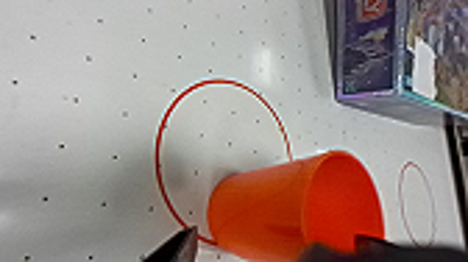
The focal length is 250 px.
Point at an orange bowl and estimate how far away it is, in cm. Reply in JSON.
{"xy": [299, 210], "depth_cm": 9.8}
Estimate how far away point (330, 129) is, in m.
0.256
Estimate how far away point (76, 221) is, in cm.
11.8
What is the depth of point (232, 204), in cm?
13.8
